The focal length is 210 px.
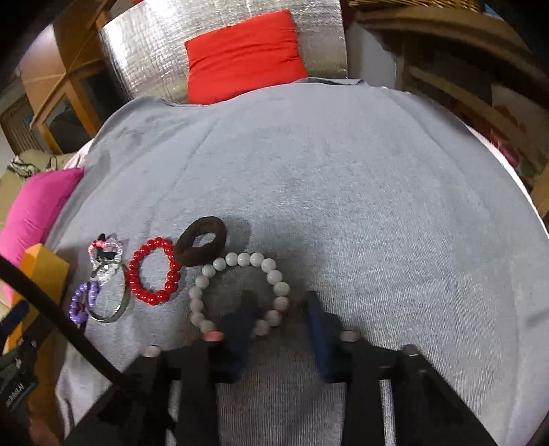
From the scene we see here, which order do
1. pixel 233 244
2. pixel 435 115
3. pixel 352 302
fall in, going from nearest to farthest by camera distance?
1. pixel 352 302
2. pixel 233 244
3. pixel 435 115

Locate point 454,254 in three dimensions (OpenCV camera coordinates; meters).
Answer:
(0.135, 0.010, 0.120)

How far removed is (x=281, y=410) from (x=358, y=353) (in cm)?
6.2

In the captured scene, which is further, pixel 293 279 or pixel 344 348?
pixel 293 279

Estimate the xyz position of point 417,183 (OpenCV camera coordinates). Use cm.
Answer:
(13.3, -5.5, 16.4)

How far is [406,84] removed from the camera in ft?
1.91

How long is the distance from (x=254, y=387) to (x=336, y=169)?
190 mm

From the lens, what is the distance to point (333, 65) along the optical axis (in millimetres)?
599

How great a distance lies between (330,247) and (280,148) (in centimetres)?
14.2

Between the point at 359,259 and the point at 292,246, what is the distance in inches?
1.88

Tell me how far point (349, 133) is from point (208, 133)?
22.3cm

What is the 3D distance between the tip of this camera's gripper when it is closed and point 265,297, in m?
0.009

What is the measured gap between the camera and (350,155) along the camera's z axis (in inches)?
7.83

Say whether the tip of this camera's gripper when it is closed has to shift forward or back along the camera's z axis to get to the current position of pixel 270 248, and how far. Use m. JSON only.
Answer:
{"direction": "forward", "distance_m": 0.022}

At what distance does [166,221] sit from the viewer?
0.19m

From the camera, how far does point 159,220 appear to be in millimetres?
193

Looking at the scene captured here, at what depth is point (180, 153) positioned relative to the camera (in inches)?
11.16

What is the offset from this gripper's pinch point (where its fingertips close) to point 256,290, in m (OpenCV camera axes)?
(-0.015, -0.004, 0.006)

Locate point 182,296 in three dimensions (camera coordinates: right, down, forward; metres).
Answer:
(-0.070, 0.041, 0.141)

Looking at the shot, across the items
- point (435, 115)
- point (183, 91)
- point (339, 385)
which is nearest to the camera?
point (339, 385)

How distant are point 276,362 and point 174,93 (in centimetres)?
104.6

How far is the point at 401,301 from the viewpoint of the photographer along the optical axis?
0.11 metres

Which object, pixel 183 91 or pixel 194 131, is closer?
pixel 194 131

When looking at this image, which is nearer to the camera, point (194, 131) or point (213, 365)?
point (213, 365)

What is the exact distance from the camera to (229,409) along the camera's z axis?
92mm

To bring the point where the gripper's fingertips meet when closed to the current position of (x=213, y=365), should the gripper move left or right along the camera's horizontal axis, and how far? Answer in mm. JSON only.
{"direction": "left", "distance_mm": 25}

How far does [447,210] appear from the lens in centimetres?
14.1
